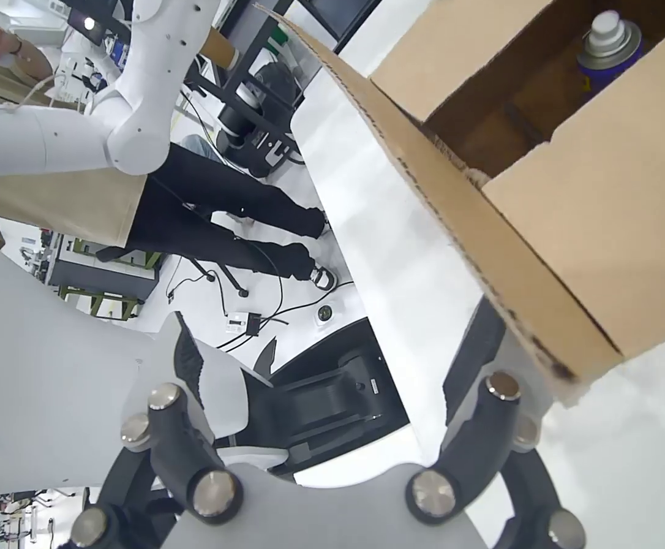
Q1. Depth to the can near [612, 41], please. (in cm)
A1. 18.1 cm

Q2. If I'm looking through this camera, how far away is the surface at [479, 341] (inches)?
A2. 3.5 in

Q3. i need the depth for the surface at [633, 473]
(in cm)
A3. 20.9 cm

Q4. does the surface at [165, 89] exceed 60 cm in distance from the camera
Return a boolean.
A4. False

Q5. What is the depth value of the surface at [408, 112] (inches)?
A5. 9.1 in

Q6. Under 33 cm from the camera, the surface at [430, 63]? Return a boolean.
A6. True

